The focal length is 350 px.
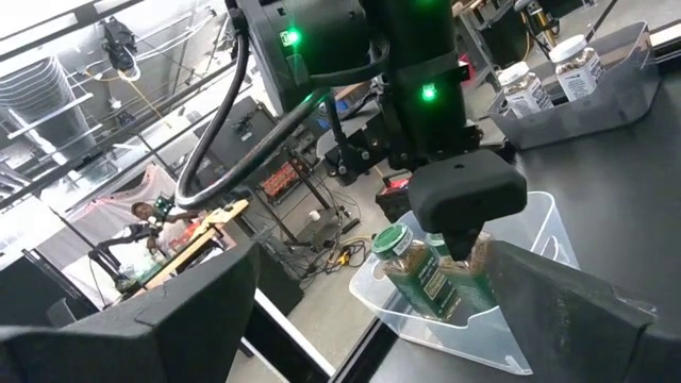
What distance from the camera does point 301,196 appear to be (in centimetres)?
418.4

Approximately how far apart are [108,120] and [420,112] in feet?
16.121

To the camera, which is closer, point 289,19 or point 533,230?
point 289,19

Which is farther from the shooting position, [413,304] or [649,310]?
[413,304]

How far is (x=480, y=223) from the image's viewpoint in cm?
19.1

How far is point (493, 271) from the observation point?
103 millimetres

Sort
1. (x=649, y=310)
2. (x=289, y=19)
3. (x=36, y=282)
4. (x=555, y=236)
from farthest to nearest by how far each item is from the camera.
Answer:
(x=36, y=282) > (x=555, y=236) > (x=289, y=19) > (x=649, y=310)

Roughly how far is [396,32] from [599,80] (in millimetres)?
367

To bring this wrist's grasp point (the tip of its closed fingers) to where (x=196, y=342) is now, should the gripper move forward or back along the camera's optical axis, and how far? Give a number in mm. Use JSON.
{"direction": "back", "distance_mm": 40}

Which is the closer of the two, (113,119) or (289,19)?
(289,19)

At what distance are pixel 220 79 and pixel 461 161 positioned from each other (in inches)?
199.67

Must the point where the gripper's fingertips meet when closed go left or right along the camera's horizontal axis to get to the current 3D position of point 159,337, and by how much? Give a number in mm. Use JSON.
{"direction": "left", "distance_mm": 41}

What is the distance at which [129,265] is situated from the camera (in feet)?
8.781

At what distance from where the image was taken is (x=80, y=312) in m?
2.995

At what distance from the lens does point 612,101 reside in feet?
1.407

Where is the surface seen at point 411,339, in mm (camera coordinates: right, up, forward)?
(72, -155, 367)

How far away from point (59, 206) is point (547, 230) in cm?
460.9

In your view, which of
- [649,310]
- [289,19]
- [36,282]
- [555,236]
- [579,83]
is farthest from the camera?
[36,282]

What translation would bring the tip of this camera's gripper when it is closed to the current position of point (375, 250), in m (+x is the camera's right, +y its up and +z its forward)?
(0.022, -0.037, 0.237)

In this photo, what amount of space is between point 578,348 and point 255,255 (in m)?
0.082

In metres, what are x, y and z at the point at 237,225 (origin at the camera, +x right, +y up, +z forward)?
(-0.987, -0.284, 3.217)

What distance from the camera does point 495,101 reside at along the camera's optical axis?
0.582 meters

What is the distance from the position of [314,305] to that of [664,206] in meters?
2.407

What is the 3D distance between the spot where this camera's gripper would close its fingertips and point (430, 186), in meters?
0.092

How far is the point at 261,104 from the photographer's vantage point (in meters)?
3.206

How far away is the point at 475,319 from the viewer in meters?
0.246

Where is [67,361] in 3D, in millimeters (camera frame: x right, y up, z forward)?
(-33, -20, 41)
